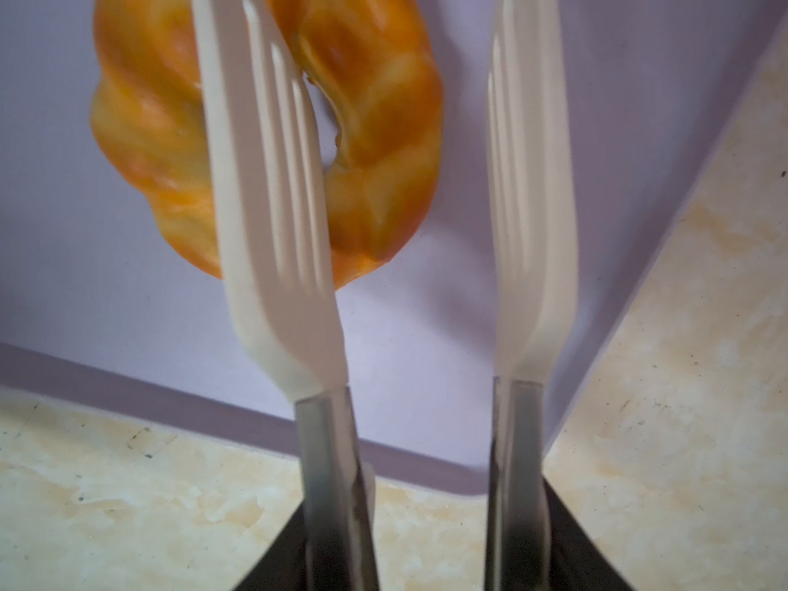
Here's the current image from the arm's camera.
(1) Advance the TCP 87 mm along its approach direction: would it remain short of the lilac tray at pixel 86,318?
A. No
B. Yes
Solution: A
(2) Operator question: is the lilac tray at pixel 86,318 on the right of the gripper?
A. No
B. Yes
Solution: A
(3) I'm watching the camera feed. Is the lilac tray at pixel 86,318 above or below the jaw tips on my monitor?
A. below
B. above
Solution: B
